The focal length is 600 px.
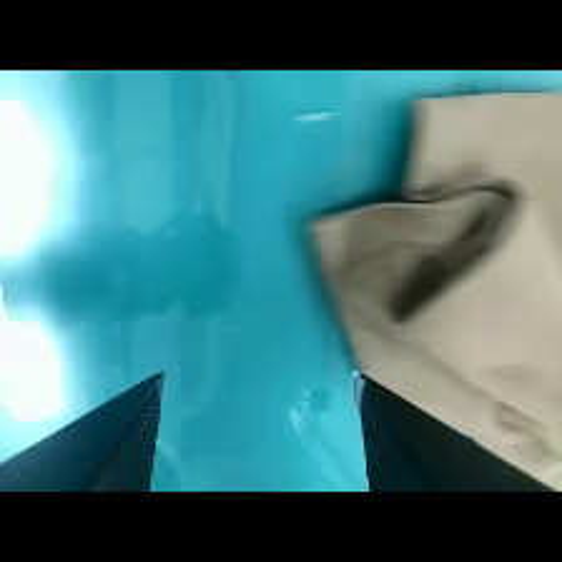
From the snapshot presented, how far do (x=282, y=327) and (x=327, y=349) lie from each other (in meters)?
0.023

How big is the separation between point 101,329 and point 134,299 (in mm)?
17

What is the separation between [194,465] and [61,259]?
0.335ft

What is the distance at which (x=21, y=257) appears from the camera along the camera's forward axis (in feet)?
0.697

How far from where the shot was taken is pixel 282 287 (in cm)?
24.0

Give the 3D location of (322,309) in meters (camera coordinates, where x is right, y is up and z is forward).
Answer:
(0.025, -0.008, 0.248)

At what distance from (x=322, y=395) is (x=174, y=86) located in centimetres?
13.8

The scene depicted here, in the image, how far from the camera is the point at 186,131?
216 mm

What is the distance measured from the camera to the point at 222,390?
24.7cm

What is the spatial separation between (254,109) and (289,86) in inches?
0.61

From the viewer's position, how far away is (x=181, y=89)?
212mm

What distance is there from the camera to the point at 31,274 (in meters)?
0.215

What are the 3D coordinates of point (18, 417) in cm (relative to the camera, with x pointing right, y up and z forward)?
(-9.2, -4.8, 22.8)

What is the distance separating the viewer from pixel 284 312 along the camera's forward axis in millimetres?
244

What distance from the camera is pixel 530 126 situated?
0.242 m

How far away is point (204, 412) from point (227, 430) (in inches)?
0.52

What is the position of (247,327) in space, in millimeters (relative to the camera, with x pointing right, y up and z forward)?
(-6, -15, 242)

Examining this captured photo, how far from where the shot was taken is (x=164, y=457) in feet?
0.814
